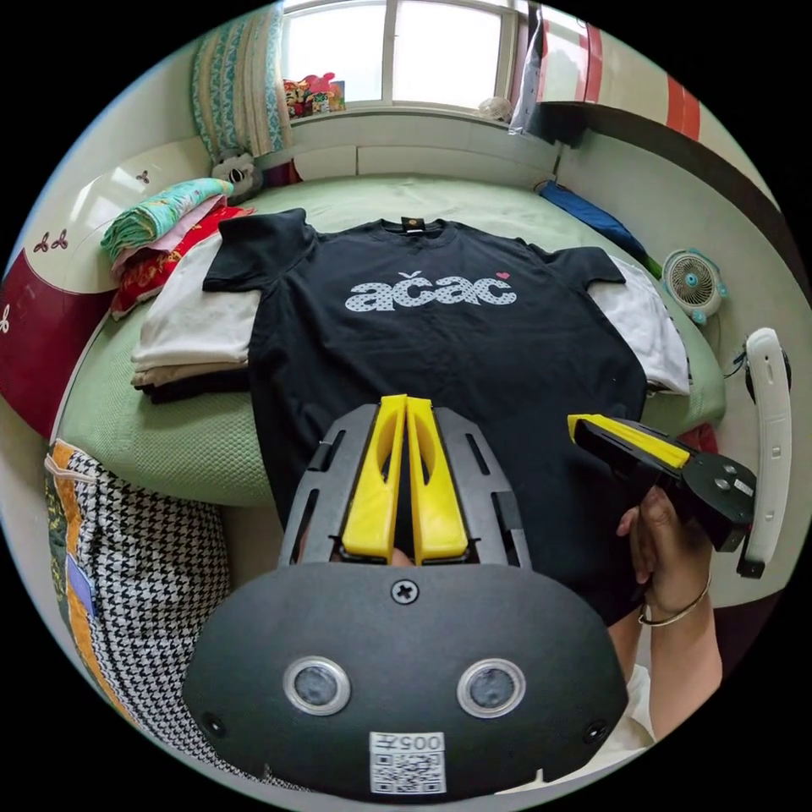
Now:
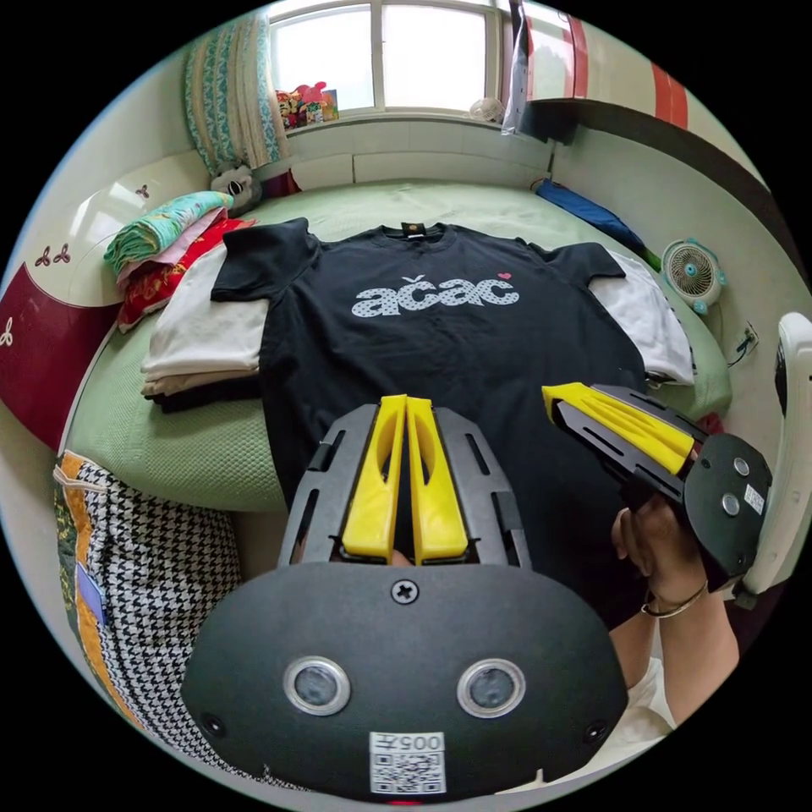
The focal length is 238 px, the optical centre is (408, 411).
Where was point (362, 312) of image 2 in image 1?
[356, 306]
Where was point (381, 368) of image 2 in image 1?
[371, 364]
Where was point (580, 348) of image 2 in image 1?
[576, 352]
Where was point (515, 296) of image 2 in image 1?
[512, 296]
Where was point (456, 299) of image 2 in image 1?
[452, 297]
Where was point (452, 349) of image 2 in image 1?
[445, 348]
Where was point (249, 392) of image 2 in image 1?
[238, 385]
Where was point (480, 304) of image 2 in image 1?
[476, 303]
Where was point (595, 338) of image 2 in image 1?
[591, 343]
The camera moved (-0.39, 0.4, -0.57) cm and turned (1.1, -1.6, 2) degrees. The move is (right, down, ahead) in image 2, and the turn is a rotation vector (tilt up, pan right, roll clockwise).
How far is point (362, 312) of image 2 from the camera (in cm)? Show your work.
Same point in image 1: (356, 306)
Lens distortion: small
Corrected for the turn = (356, 306) rotated by (-1.1, 1.6, -2) degrees = (360, 314)
Disparity in x = 360 − 362 = -2 px, too small to triangulate
Depth by eye ≈ 35.7 cm
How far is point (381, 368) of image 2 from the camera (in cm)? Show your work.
Same point in image 1: (371, 364)
Lens distortion: small
Corrected for the turn = (371, 364) rotated by (-1.1, 1.6, -2) degrees = (376, 370)
Disparity in x = 376 − 381 = -5 px, too small to triangulate
Depth by eye ≈ 30.2 cm
